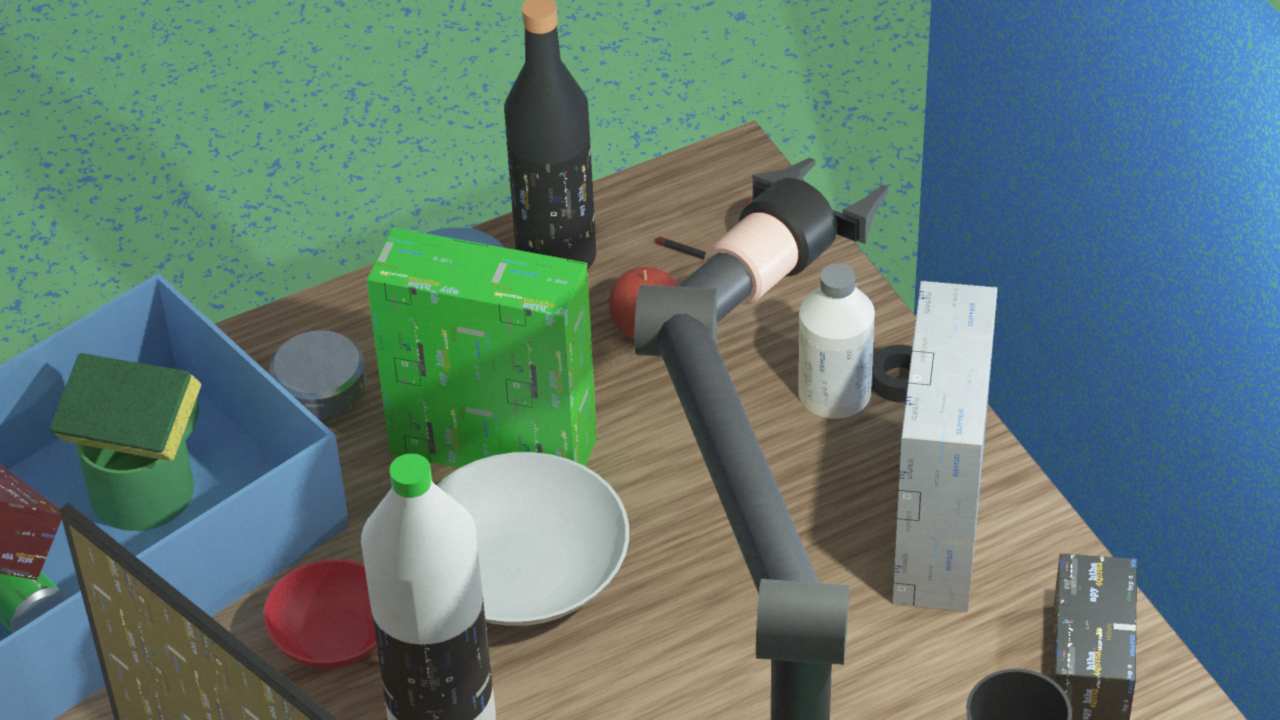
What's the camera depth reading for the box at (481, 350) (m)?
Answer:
2.52 meters
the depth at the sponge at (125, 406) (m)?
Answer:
2.54 meters
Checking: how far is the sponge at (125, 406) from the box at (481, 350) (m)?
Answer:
0.31 meters
